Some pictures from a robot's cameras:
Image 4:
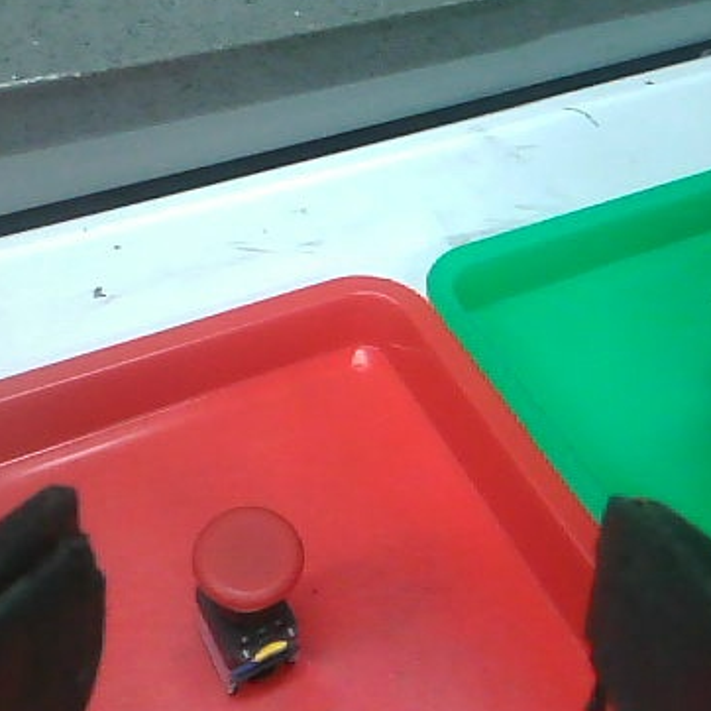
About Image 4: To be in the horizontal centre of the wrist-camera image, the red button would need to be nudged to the right.
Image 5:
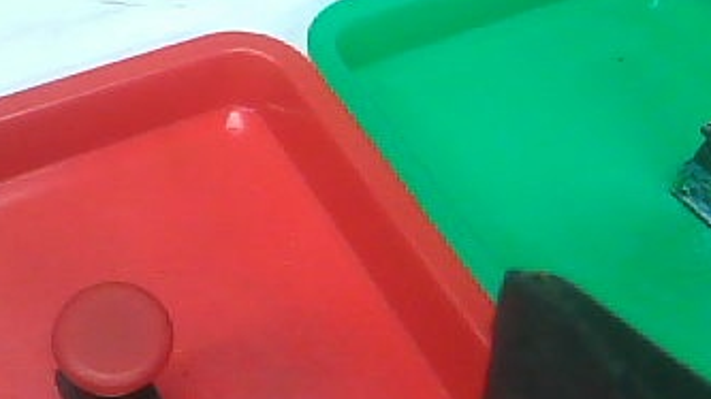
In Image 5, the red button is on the left.
